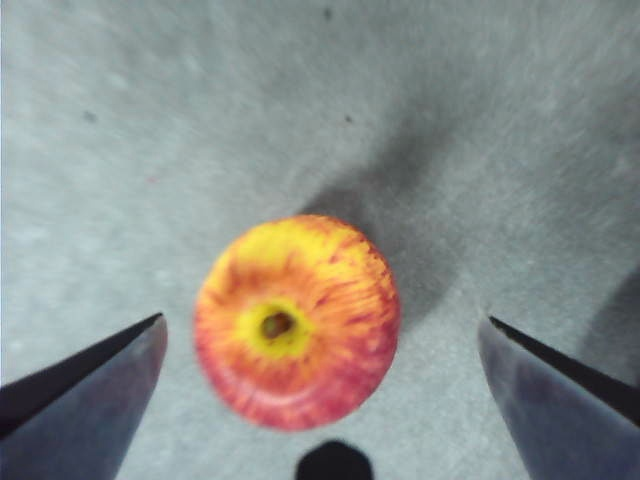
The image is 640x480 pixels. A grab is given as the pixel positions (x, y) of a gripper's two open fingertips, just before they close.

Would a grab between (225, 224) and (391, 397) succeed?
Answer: Yes

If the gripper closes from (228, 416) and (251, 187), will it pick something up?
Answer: Yes

